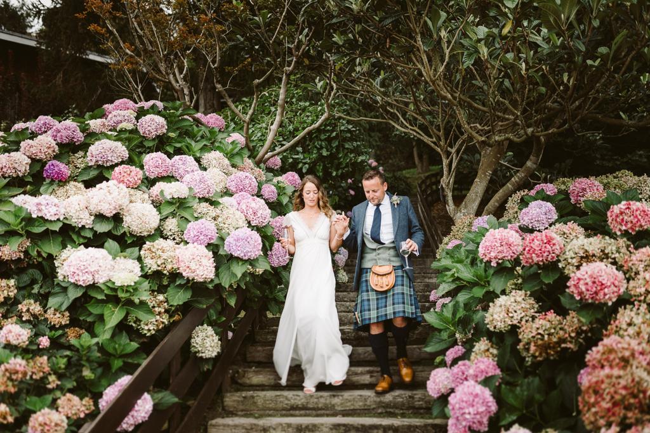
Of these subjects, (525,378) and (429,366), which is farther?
(429,366)

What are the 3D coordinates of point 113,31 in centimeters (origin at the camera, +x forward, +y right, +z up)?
(544, -264, 231)

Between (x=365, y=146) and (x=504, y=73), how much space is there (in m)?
2.61

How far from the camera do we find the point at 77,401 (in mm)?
2076

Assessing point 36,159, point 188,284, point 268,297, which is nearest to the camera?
point 188,284

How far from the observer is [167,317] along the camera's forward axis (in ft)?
8.50

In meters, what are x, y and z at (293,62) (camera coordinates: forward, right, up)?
(4.23, -0.30, 1.49)

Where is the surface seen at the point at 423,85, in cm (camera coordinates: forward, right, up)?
(620, 140, 186)

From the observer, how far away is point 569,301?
220cm

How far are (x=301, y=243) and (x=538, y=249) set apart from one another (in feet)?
6.25

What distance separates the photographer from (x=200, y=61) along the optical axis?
805 centimetres

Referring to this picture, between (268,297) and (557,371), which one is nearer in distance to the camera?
(557,371)

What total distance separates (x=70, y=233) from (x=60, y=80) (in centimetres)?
737

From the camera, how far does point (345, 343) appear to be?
4.15m

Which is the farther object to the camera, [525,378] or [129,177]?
[129,177]

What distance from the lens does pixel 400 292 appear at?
3.26m

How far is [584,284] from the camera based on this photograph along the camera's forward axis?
2.04 meters

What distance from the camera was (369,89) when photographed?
218 inches

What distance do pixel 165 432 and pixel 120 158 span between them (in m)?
1.95

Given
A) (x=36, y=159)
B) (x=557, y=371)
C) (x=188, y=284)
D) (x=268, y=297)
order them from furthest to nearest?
(x=268, y=297), (x=36, y=159), (x=188, y=284), (x=557, y=371)

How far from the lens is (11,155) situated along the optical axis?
315 cm

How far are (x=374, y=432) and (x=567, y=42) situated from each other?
316 centimetres

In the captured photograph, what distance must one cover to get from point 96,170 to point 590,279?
3239mm
